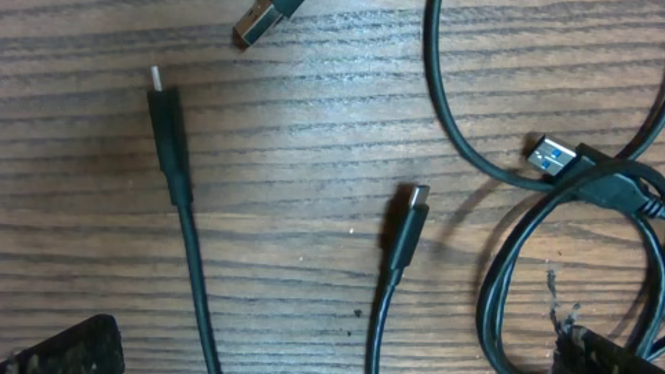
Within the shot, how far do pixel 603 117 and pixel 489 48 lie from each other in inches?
2.10

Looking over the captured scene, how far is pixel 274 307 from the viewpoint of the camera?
0.154m

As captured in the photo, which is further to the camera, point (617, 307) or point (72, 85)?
point (617, 307)

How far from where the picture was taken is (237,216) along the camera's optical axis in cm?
14.5

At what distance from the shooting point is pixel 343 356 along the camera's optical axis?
0.162 m

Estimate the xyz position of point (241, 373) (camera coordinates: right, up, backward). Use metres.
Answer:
(-0.032, -0.065, -0.156)

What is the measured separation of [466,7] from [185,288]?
0.426ft

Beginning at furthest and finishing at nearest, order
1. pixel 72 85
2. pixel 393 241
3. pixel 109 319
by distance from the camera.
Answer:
pixel 393 241
pixel 72 85
pixel 109 319

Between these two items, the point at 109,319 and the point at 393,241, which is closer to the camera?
the point at 109,319

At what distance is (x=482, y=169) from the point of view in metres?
0.156

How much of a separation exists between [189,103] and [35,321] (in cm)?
8.3

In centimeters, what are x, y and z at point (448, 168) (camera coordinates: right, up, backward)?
(4.0, 0.6, -15.5)

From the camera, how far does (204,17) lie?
13.2 cm

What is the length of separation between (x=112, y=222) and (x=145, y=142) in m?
0.027

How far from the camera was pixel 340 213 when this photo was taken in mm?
151

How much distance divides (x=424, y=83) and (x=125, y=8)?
93 millimetres

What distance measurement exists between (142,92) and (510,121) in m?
0.121

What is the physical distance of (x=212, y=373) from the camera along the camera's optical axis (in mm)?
153

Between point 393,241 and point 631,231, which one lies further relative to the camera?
point 631,231

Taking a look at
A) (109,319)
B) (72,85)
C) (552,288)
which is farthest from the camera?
(552,288)

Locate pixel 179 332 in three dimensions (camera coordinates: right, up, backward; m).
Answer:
(-0.051, -0.048, -0.149)

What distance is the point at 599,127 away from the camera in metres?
0.162

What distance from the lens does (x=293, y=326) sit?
0.156m
